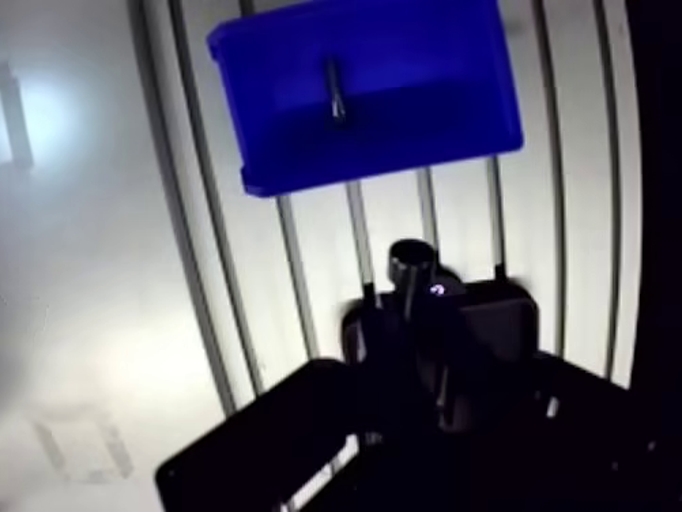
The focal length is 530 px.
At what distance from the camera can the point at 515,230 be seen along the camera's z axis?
0.37 meters

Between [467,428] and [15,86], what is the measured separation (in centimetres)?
38.7

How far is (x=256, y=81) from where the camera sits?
1.074ft

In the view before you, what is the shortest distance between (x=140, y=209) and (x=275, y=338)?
142mm

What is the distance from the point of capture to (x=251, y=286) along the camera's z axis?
15.20 inches

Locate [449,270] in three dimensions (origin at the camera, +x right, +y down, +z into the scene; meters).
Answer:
(0.080, 0.010, 0.380)

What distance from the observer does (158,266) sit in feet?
1.22

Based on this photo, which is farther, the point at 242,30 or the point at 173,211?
the point at 173,211

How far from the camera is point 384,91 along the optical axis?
0.34 meters

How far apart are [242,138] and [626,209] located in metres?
0.29

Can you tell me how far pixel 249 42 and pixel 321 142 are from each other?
0.265 ft

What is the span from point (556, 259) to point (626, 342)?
0.11 metres

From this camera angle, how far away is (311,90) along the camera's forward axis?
1.112 ft

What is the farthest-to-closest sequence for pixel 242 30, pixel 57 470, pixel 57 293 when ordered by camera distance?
pixel 57 470 > pixel 57 293 > pixel 242 30

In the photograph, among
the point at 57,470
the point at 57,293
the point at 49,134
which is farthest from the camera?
the point at 57,470

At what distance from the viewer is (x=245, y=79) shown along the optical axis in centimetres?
32.0

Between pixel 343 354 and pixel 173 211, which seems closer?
pixel 173 211

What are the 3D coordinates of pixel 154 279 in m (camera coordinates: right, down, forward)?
(-0.140, 0.018, 0.375)

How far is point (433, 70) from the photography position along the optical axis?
0.33 m

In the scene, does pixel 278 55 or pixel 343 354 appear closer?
pixel 278 55

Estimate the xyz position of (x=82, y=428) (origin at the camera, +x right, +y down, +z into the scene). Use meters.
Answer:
(-0.238, 0.160, 0.423)

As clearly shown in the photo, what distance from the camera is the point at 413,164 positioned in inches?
11.06

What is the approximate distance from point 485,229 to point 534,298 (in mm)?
71
